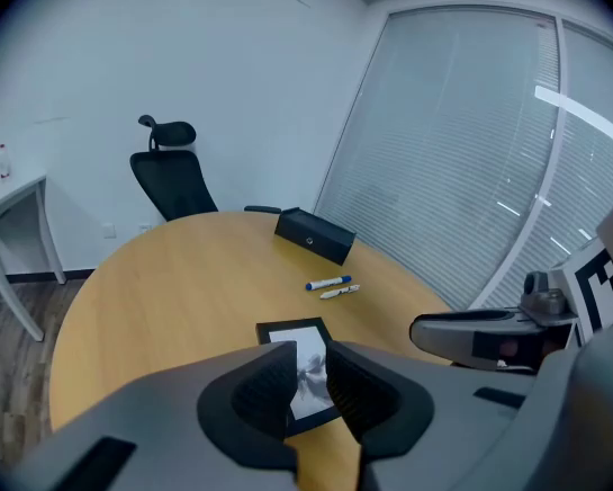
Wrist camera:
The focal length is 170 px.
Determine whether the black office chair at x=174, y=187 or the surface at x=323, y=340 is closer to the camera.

The surface at x=323, y=340

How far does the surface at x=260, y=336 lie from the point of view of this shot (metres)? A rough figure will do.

Approx. 0.22 meters

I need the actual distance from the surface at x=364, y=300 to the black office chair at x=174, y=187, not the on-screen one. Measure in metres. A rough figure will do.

Approx. 1.03 meters

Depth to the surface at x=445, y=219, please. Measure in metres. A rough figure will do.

Approx. 0.66 meters

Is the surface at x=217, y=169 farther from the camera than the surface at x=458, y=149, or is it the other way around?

The surface at x=217, y=169

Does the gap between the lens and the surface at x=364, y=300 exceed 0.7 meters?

No

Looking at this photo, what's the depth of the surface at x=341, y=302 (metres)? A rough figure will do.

Approx. 0.37 meters

